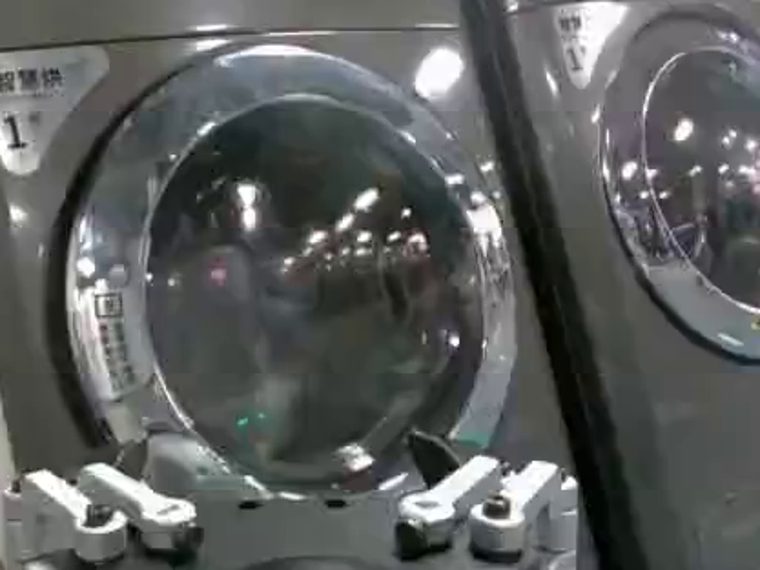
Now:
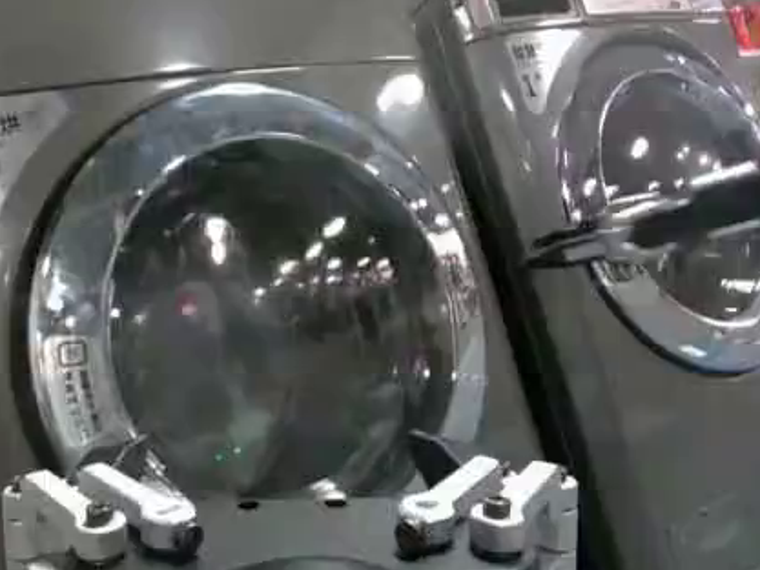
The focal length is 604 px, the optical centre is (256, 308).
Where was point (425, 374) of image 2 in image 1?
[453, 348]
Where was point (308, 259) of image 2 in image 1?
[339, 230]
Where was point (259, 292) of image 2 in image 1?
[289, 261]
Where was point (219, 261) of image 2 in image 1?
[250, 227]
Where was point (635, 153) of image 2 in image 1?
[679, 135]
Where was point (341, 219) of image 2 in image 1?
[375, 189]
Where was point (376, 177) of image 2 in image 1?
[414, 147]
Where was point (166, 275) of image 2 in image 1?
[198, 240]
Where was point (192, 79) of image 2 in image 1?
[232, 38]
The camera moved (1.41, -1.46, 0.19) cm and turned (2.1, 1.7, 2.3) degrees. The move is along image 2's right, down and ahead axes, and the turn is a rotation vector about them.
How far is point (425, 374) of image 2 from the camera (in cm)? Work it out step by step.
In image 1: (453, 348)
Lens distortion: small
Without the rotation = (453, 348) rotated by (-2.1, -1.7, -2.3) degrees = (436, 362)
Parallax in y = 362 - 374 = -12 px
Pixels from centre = 362 - 308 = 54 px
Depth = (focal length * move down - pixels from centre * move ahead) / parallax = (604 * (-1.46) - 54 * 0.19) / (-12) = (-881.84 - 10.26) / (-12) = -892.1 / (-12) = 74.3 cm
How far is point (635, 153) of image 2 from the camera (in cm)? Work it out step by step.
In image 1: (679, 135)
Lens distortion: small
Without the rotation = (679, 135) rotated by (-2.1, -1.7, -2.3) degrees = (642, 146)
Parallax in x = 642 - 635 = 7 px, too small to triangulate
Estimated depth ≈ 97.1 cm
